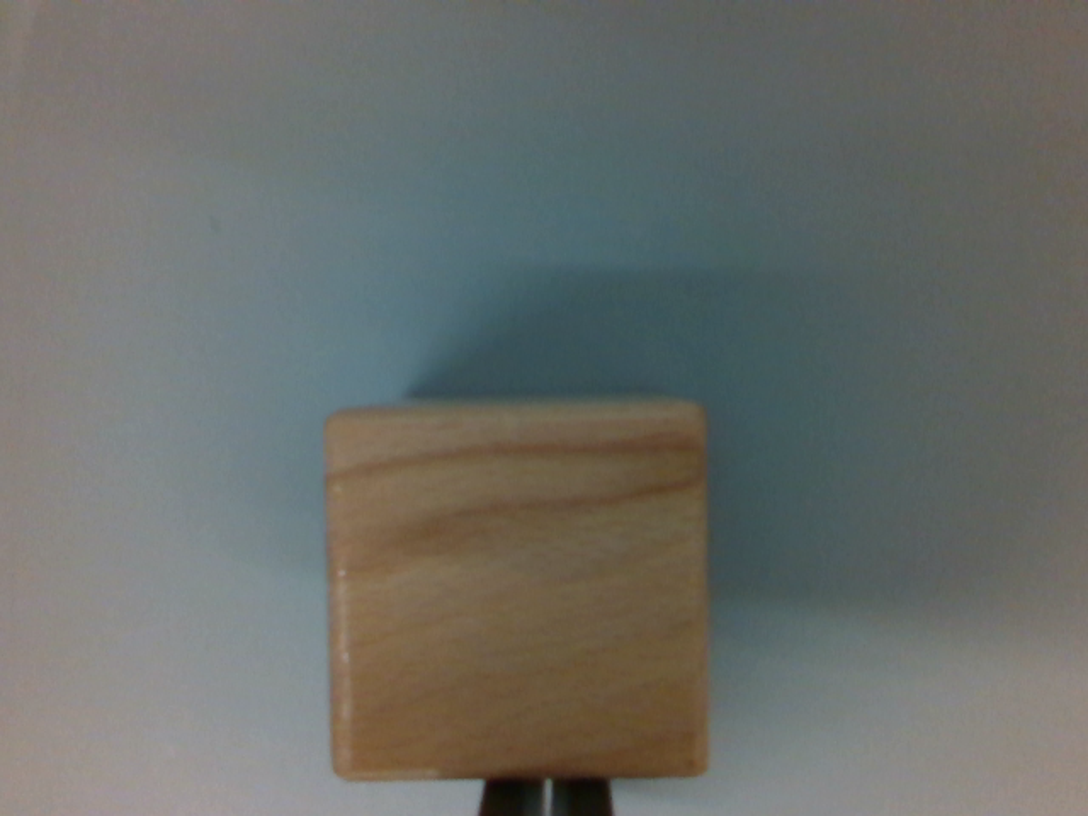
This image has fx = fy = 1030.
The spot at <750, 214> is 0.000 m above the tabletop.
